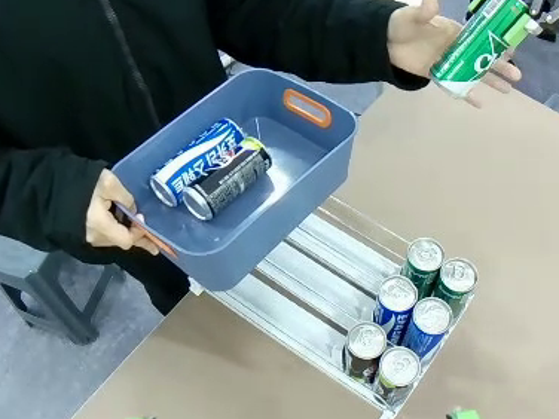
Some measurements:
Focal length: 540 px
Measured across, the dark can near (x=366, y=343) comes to 2 inches.
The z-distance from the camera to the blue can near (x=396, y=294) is 27 inches.
